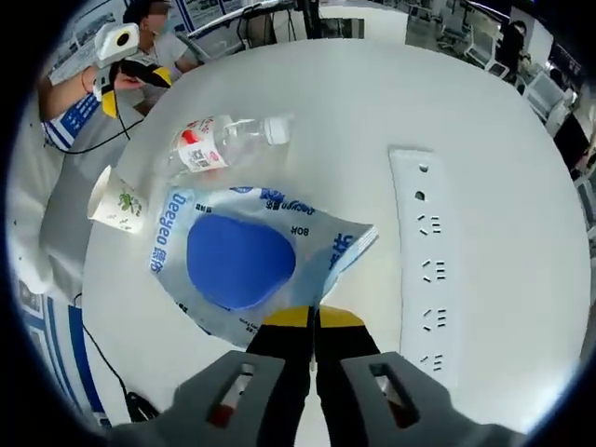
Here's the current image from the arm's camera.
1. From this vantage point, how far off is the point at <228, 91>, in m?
About 0.294 meters.
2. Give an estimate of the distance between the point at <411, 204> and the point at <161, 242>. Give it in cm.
They're about 25.0 centimeters apart.
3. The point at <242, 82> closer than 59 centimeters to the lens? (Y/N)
Y
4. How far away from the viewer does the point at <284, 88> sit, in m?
Close to 0.266 meters.
